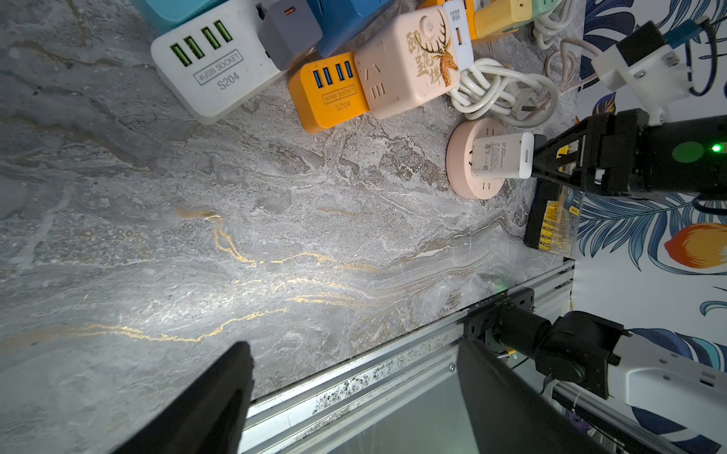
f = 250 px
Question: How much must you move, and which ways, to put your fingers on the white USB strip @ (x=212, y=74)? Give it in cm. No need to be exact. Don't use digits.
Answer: Ten centimetres to the left, nine centimetres up, thirteen centimetres forward.

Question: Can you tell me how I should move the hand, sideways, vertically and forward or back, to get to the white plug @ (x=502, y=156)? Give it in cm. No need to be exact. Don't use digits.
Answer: Seventeen centimetres to the right, one centimetre up, twenty-three centimetres forward.

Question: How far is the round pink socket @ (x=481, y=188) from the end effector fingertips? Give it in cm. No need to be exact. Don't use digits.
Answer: Thirty-one centimetres.

